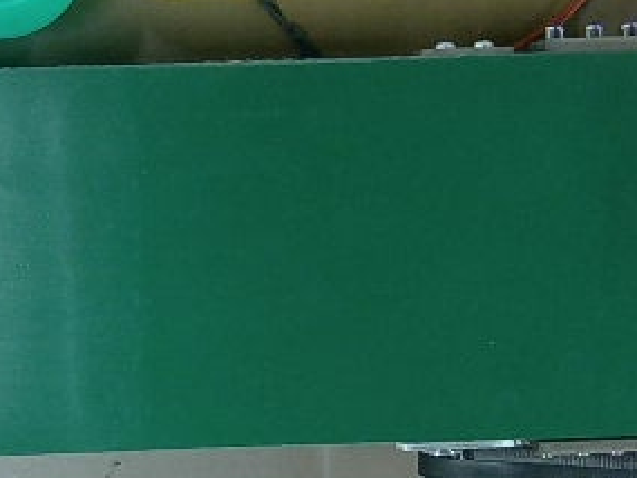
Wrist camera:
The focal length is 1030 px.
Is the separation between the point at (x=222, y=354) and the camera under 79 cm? yep
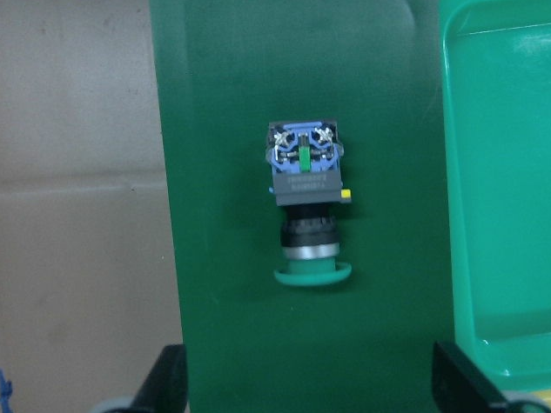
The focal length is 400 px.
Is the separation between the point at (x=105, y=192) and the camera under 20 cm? nope
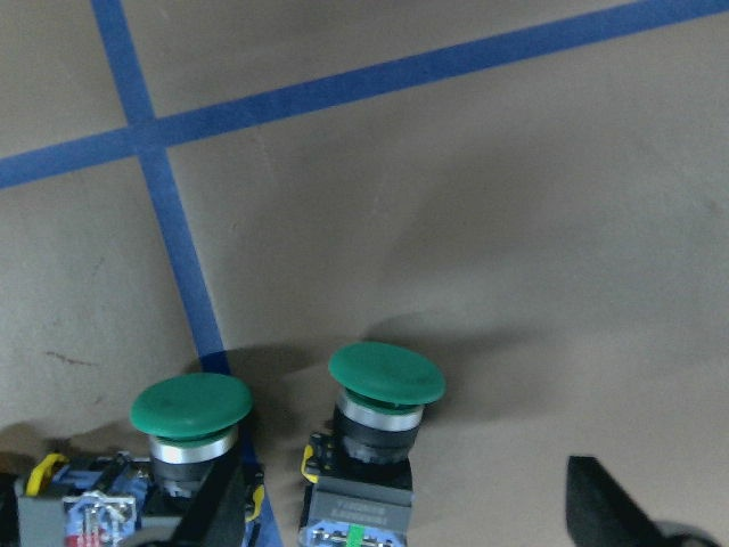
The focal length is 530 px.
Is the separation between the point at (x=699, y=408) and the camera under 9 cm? nope
